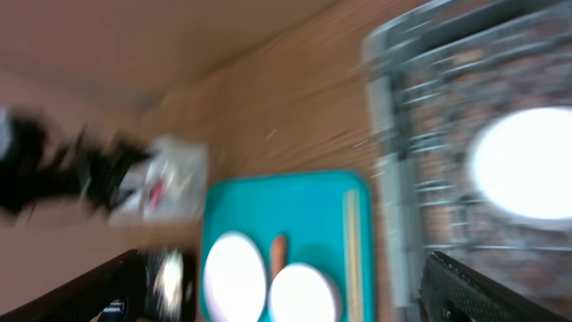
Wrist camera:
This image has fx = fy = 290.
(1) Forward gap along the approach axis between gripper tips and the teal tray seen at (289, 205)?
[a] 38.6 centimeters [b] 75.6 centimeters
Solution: a
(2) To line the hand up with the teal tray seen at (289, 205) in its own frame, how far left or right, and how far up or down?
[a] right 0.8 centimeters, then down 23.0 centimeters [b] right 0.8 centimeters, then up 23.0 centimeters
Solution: a
